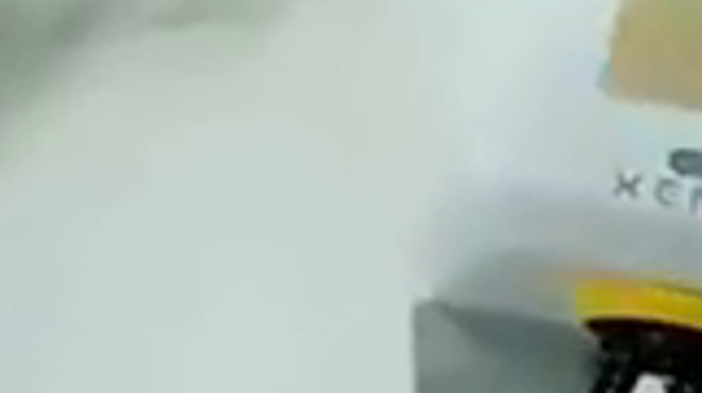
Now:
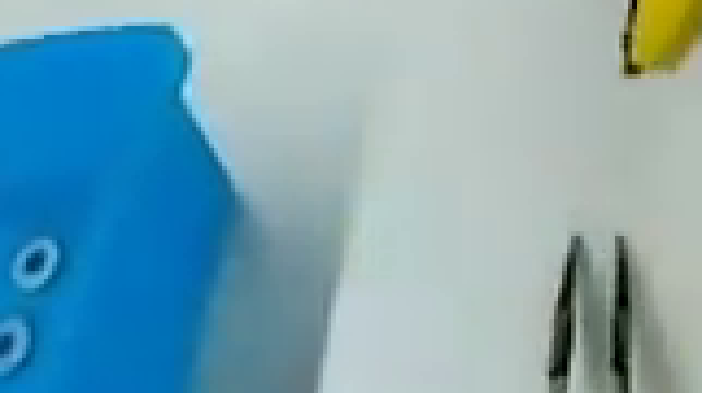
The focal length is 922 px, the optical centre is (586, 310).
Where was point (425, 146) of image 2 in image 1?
out of view
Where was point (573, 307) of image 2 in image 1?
out of view
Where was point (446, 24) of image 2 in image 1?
out of view
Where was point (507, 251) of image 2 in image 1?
out of view
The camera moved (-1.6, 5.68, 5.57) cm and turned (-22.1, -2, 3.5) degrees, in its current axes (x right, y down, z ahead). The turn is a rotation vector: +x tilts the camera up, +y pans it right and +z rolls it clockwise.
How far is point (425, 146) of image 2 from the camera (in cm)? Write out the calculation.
Same point in image 1: out of view, so can't triangulate
Depth by eye ≈ 22.0 cm
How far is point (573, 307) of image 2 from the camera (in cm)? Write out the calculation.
Same point in image 1: out of view, so can't triangulate
Depth by eye ≈ 19.8 cm
